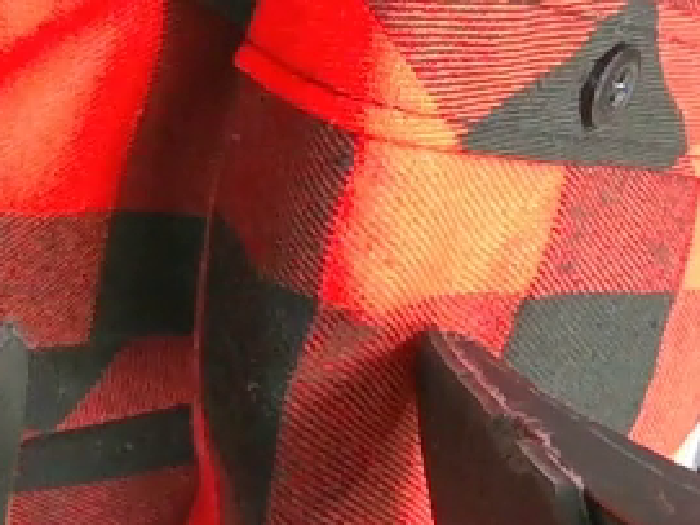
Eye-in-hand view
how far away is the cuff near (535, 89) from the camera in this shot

It's about 14.0 cm away.

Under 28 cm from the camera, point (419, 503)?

yes

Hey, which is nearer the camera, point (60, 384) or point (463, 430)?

Should be point (463, 430).

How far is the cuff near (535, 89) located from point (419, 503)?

My estimate is 6.1 cm.

